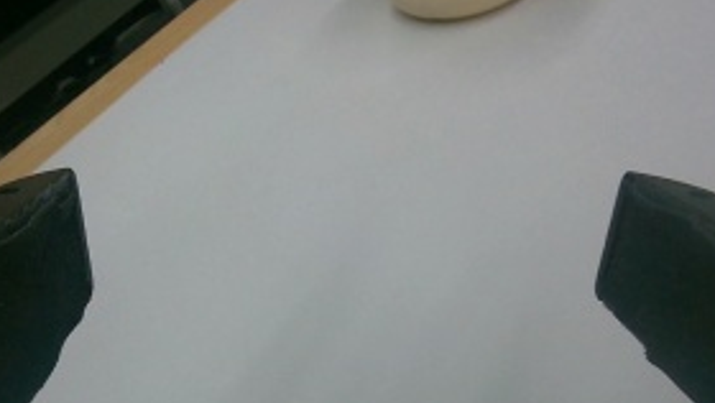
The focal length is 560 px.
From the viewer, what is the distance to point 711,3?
0.303 metres

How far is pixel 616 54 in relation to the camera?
29.5cm

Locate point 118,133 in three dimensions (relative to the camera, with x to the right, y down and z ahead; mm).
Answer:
(-170, -48, 382)

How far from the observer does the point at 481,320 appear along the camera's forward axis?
21.0cm

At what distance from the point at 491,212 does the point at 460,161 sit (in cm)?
3.6

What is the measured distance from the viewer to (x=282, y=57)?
0.391 m

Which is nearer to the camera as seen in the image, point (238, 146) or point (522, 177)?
point (522, 177)

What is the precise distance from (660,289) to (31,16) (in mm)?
1888

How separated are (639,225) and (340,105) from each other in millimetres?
256

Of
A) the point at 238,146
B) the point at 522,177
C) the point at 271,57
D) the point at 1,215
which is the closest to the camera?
the point at 1,215

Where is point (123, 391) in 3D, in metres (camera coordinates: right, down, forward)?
(-0.101, 0.082, 0.228)

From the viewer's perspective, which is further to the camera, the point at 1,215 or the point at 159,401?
the point at 159,401

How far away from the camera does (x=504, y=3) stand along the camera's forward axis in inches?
13.79

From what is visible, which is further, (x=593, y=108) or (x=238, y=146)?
(x=238, y=146)

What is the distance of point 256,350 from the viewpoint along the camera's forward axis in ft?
0.738

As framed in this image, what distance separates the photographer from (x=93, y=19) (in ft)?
5.552

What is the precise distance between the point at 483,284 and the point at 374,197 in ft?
0.239

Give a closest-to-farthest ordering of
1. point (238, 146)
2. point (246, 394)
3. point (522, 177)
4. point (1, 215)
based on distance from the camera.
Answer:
point (1, 215)
point (246, 394)
point (522, 177)
point (238, 146)

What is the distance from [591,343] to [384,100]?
0.584 ft

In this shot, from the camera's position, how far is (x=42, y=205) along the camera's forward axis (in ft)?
0.253

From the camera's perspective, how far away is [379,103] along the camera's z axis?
321 millimetres

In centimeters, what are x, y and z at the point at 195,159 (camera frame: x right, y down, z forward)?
(-10.0, -2.6, 33.2)

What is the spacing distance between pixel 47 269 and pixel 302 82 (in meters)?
0.296
